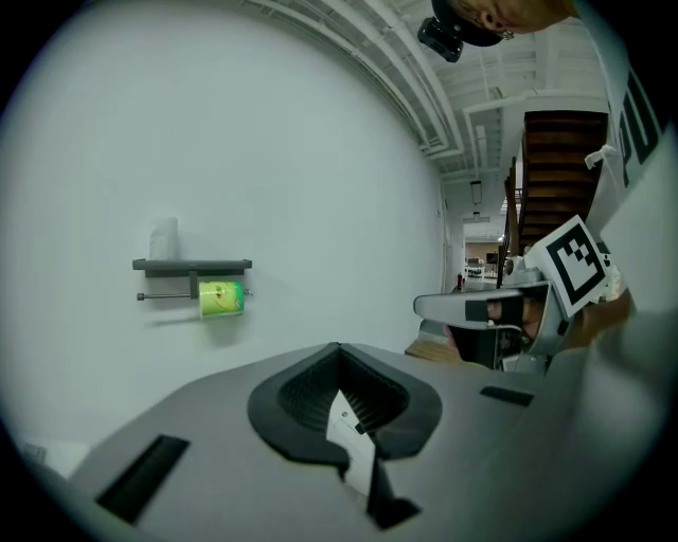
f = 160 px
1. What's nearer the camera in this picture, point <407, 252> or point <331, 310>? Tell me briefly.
Point <331, 310> is nearer the lens.
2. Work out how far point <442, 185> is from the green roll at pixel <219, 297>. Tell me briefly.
It's about 325.5 cm.
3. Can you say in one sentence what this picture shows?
A fisheye view from a gripper facing a white wall with a small shelf and a roll on a bar, while a person holding another device stands at the right near a staircase.
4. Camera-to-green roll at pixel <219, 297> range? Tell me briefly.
Approximately 32.1 cm.
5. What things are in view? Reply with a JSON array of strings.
["white wall", "dark wall shelf", "pale upright object on the shelf", "green and yellow roll", "roll holder bar", "staircase", "ceiling pipes", "person", "handheld device with a black and white square marker", "gripper"]
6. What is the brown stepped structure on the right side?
A staircase
